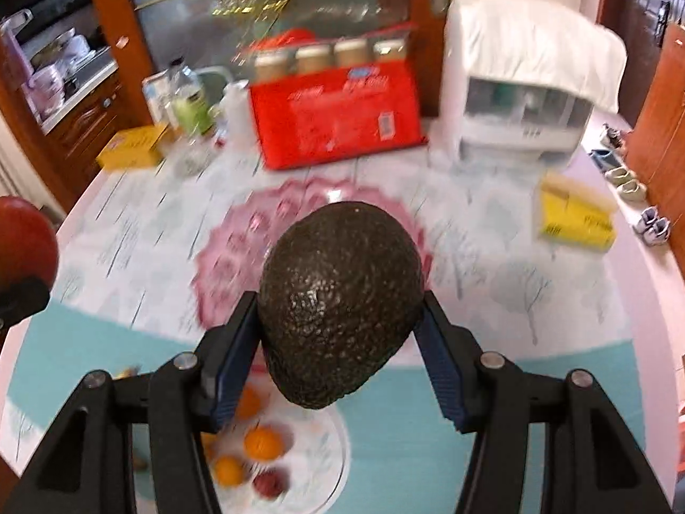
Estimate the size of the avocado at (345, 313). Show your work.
Physical span: about 5.2 cm
Opposite edges: (278, 240), (388, 360)
Apparent span = sqrt((388 - 278)^2 + (360 - 240)^2) = 163 px
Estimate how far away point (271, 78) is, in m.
0.479
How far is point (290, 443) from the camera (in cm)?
27.8
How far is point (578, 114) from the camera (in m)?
0.409
